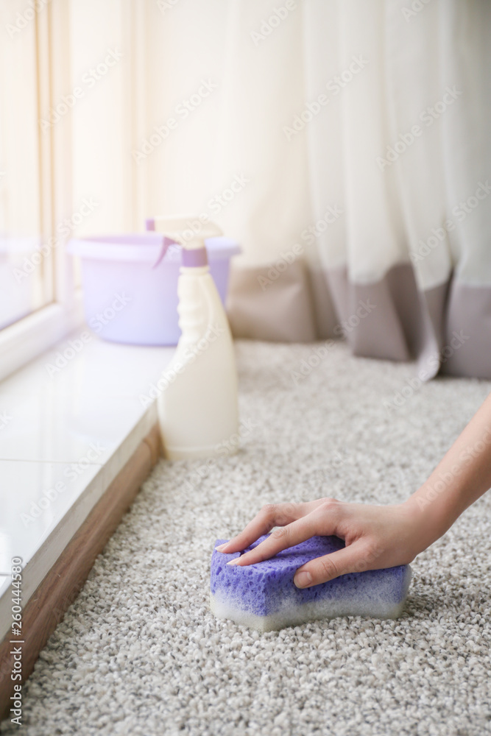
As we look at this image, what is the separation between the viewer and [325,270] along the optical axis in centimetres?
159

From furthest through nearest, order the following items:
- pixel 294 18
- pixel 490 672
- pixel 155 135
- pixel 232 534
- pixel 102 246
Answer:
pixel 155 135 > pixel 294 18 > pixel 102 246 > pixel 232 534 > pixel 490 672

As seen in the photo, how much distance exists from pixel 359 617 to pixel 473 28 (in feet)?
3.93

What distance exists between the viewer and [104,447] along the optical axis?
844mm

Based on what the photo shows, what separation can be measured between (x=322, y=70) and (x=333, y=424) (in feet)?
2.62

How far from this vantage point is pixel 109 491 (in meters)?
0.80

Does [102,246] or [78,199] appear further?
[78,199]

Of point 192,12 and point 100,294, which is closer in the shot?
point 100,294

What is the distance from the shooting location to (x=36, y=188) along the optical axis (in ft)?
4.17

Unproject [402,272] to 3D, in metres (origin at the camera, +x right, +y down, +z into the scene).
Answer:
(0.36, -0.22, 1.53)

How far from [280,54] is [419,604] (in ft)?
4.13

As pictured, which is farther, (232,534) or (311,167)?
(311,167)

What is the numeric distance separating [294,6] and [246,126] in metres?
0.27

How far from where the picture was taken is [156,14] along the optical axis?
1727 millimetres

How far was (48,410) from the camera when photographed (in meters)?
0.97

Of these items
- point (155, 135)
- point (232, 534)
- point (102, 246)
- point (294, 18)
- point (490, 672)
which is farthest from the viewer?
point (155, 135)

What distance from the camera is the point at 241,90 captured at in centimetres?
151

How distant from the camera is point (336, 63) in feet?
4.73

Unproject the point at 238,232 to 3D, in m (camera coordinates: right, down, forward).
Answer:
(-0.02, -0.33, 1.61)

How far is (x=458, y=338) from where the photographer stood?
4.74ft

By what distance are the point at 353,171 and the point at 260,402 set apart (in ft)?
1.84

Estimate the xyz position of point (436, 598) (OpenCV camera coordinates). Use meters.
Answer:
(0.19, 0.23, 0.67)

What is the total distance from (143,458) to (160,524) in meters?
0.14
